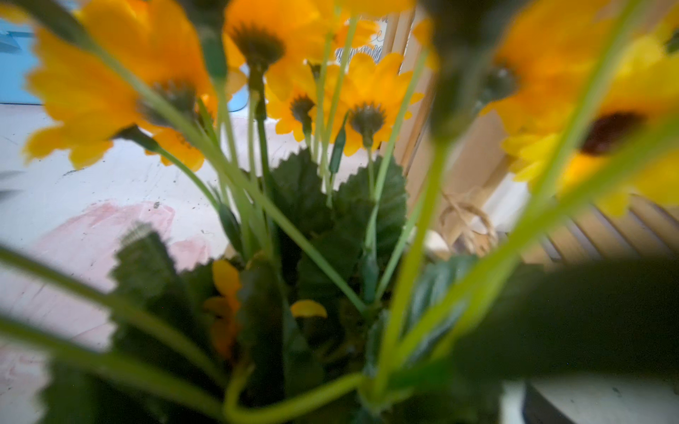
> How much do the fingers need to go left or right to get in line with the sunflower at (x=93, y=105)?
3.1 inches left
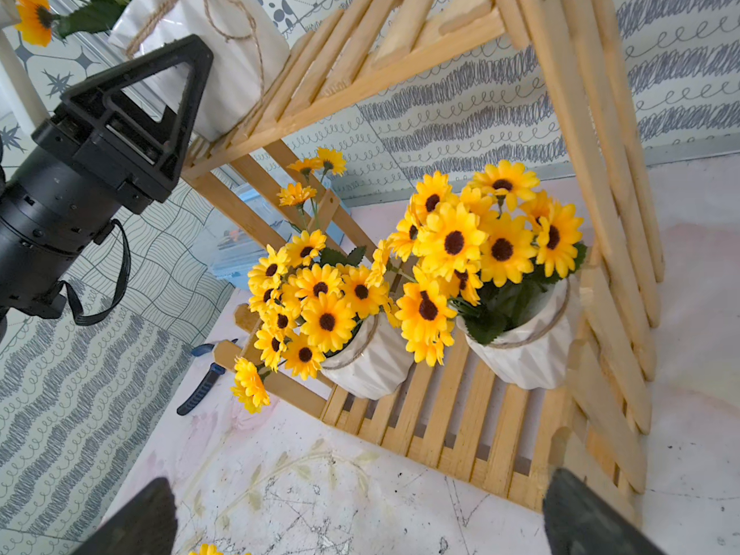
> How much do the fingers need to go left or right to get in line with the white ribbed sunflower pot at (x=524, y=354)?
4.3 inches right
